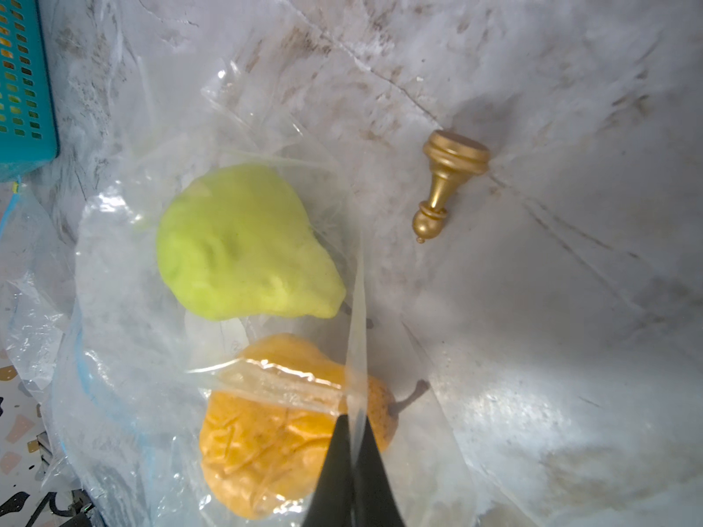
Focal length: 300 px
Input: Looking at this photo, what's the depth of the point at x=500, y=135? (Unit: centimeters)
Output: 11 cm
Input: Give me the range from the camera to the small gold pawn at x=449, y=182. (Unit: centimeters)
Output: 11 cm
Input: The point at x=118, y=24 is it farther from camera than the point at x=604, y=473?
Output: Yes
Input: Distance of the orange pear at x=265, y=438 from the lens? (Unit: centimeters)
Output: 12 cm
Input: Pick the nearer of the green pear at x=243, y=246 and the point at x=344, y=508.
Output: The point at x=344, y=508
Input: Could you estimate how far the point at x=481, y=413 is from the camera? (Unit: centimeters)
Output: 13 cm
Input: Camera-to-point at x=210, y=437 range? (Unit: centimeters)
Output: 12 cm
